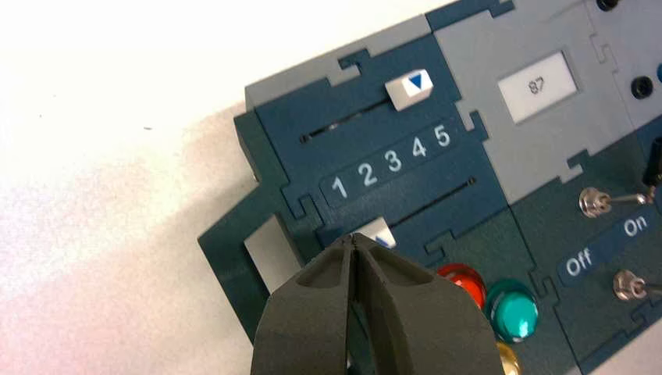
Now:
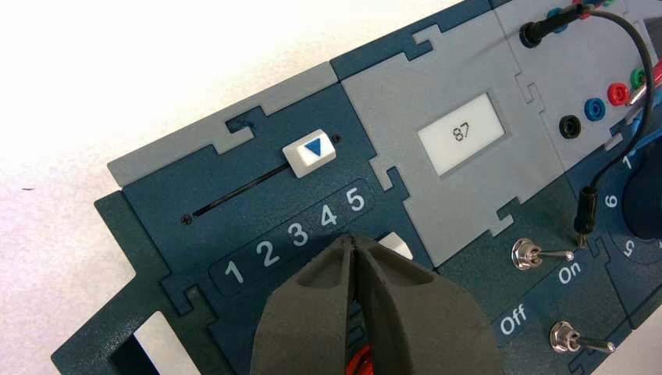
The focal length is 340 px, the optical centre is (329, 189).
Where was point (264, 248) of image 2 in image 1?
[364, 169]
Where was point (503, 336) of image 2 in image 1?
[569, 276]
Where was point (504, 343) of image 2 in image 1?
[570, 284]
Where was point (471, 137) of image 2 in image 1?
[545, 91]
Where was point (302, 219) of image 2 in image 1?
[397, 147]
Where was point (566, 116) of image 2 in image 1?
[639, 77]
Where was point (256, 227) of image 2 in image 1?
[359, 151]
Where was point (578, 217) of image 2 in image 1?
[649, 169]
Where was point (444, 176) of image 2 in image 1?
[520, 123]
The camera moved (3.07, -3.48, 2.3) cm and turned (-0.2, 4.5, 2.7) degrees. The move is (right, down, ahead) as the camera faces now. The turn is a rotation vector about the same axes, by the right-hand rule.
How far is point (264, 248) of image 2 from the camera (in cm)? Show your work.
Same point in image 1: (364, 169)
Lens distortion: small
With the camera's turn undone = (364, 169) rotated by (0.2, -4.5, -2.7) degrees = (336, 167)
Shift in y = 167 − 248 = -81 px
Pixels from centre = 167 − 189 = -22 px
Depth = (focal length × move down − pixels from centre × move ahead) / shift = (340 × (-3.48) − (-22) × 2.3) / (-81) = (-1183.2 − (-50.6)) / (-81) = -1132.6 / (-81) = 14.0 cm
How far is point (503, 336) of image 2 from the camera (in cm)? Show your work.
Same point in image 1: (569, 276)
Lens distortion: small
With the camera's turn undone = (569, 276) rotated by (0.2, -4.5, -2.7) degrees = (534, 260)
Shift in y = 260 − 336 = -76 px
Pixels from centre = 260 − 189 = 71 px
Depth = (focal length × move down − pixels from centre × move ahead) / shift = (340 × (-3.48) − 71 × 2.3) / (-76) = (-1183.2 − 163.3) / (-76) = -1346.5 / (-76) = 17.7 cm
